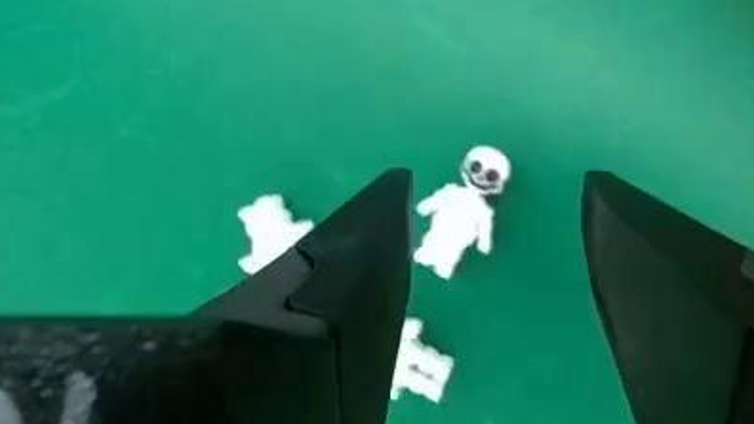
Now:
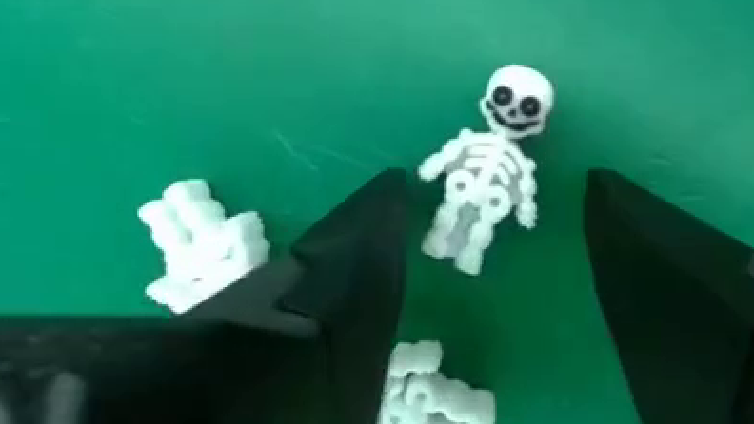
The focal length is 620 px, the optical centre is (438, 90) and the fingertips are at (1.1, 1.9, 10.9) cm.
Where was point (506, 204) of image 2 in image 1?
[472, 235]
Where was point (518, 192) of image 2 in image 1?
[480, 228]
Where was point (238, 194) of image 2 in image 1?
[304, 207]
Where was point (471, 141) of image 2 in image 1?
[453, 192]
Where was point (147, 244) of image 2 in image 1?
[241, 233]
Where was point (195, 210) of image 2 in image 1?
[275, 214]
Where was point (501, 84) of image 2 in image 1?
[475, 159]
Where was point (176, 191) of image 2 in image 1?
[263, 201]
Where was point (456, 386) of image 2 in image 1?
[428, 350]
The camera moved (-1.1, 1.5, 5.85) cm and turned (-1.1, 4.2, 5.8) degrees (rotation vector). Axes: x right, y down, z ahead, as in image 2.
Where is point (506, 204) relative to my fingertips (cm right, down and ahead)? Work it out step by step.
In image 1: (472, 235)
Lens distortion: small
With the camera's turn undone = (472, 235) rotated by (1.1, -4.2, -5.8) degrees = (440, 220)
Disparity in x = 440 - 506 = -66 px
Pixels from centre = 440 - 438 = 2 px
Depth = (focal length * move right - pixels from centre * move ahead) / disparity = (620 * (-1.1) - 2 * 5.85) / (-66) = (-682 - 11.7) / (-66) = -693.7 / (-66) = 10.5 cm
Right of the camera = (x - centre x) * depth / focal length = (506 - 438) * 10.5 / 620 = 1.2 cm
Down from the camera = (y - centre y) * depth / focal length = (204 - 90) * 10.5 / 620 = 1.9 cm
Offset = (right, down, depth) - fingertips = (1.2, 1.9, 10.5) - (1.1, 1.9, 10.9) = (0.1, 0.0, -0.4) cm
Between the fingers? yes
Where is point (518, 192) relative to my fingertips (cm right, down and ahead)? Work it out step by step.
In image 1: (480, 228)
Lens distortion: small
With the camera's turn undone = (480, 228) rotated by (1.1, -4.2, -5.8) degrees = (448, 213)
Disparity in x = 448 - 518 = -70 px
Pixels from centre = 448 - 438 = 10 px
Depth = (focal length * move right - pixels from centre * move ahead) / disparity = (620 * (-1.1) - 10 * 5.85) / (-70) = (-682 - 58.5) / (-70) = -740.5 / (-70) = 10.6 cm
Right of the camera = (x - centre x) * depth / focal length = (518 - 438) * 10.6 / 620 = 1.4 cm
Down from the camera = (y - centre y) * depth / focal length = (192 - 90) * 10.6 / 620 = 1.7 cm
Offset = (right, down, depth) - fingertips = (1.4, 1.7, 10.6) - (1.1, 1.9, 10.9) = (0.3, -0.2, -0.3) cm
Between the fingers? yes
